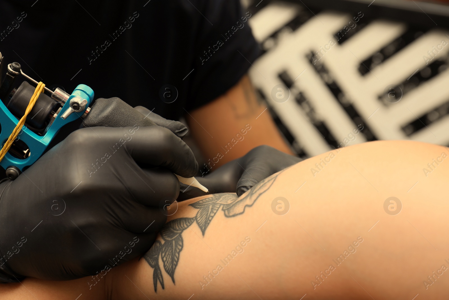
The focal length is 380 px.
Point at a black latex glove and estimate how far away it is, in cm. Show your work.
Position in the image: (241, 173)
Opposite edges: (177, 199), (297, 157)
Size in the image = √((297 - 177)² + (199 - 157)²) = 127 px
Real size ≈ 9.0 cm
Distance = focal length · real size / size in the image = 380 · 9.0 / 127 = 26.9 cm
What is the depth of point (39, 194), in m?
0.181
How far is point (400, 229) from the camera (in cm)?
15.3
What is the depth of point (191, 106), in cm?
33.5
